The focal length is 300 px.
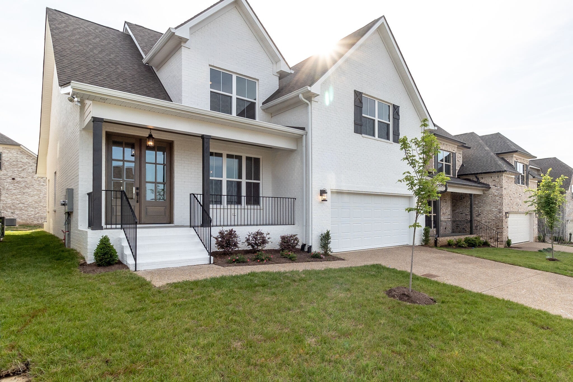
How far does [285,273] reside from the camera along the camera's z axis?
6539 mm

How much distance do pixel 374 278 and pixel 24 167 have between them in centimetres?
2821

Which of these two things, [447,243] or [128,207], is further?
[447,243]

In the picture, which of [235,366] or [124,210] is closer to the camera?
[235,366]

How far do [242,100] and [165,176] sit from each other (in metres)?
3.83

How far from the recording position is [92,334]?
3291 mm

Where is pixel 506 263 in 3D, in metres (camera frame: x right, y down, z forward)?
(7.09, 2.32, 9.62)

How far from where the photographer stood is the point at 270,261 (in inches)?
319

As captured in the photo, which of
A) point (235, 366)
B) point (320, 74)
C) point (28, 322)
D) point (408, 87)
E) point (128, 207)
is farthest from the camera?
point (408, 87)

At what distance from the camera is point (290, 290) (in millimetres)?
5305

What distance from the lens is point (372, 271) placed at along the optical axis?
7.23 meters

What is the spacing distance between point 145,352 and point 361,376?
2.15 m

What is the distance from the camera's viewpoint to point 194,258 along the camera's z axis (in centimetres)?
717

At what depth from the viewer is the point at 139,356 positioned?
116 inches

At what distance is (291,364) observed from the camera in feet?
9.77

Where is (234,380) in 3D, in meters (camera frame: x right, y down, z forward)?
(-0.47, 1.69, 2.67)

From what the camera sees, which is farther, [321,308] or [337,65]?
[337,65]

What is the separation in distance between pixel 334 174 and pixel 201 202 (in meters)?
4.49

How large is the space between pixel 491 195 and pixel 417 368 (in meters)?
18.2

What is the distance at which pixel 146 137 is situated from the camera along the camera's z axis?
8.88m

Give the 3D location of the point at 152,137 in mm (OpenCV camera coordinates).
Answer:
(-3781, -1515, 8406)

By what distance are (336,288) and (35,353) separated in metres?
4.33

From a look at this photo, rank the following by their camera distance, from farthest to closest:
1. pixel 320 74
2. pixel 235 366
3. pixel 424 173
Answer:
pixel 320 74, pixel 424 173, pixel 235 366
